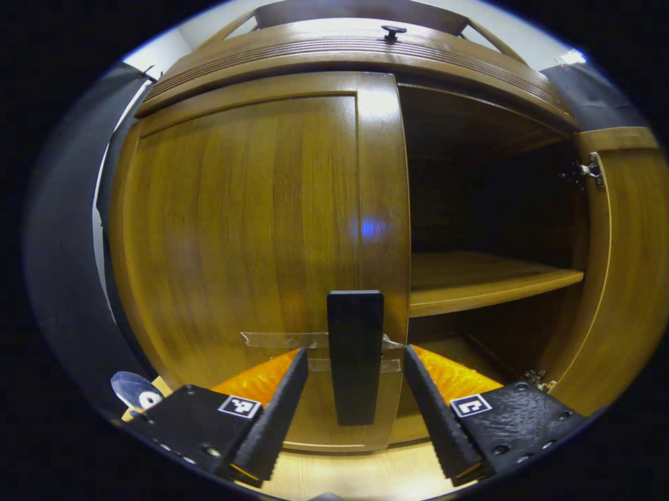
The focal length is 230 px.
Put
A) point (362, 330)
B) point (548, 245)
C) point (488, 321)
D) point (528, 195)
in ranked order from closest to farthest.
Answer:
point (362, 330), point (548, 245), point (528, 195), point (488, 321)

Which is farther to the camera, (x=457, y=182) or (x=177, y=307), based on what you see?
(x=457, y=182)

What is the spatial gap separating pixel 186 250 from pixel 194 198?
0.042m

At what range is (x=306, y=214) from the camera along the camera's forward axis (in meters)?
0.135

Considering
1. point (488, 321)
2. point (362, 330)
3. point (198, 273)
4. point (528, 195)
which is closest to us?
point (362, 330)

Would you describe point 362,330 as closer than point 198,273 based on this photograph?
Yes

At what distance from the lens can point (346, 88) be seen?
0.121 m

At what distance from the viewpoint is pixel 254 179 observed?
5.19 inches

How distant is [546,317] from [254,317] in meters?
0.369

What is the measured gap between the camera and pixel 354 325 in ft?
0.376

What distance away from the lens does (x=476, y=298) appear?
13.3 cm

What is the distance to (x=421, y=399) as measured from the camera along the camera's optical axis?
80mm

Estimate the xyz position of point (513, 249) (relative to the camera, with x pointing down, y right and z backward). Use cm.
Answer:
(-0.3, 30.2, -28.8)

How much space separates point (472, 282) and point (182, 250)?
0.790 feet

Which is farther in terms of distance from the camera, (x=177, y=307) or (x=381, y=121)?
(x=177, y=307)

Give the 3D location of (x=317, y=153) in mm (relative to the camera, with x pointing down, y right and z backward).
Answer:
(-70, -12, -130)

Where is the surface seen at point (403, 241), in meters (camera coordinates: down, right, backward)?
(-0.006, 0.041, -0.128)

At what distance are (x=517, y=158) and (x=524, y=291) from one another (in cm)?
28.1

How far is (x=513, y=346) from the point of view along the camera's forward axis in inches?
10.30

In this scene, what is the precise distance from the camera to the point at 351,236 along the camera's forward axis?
0.445 ft

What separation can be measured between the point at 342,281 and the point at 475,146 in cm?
33.0

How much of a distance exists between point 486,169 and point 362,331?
0.442m

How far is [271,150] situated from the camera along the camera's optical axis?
0.130 metres
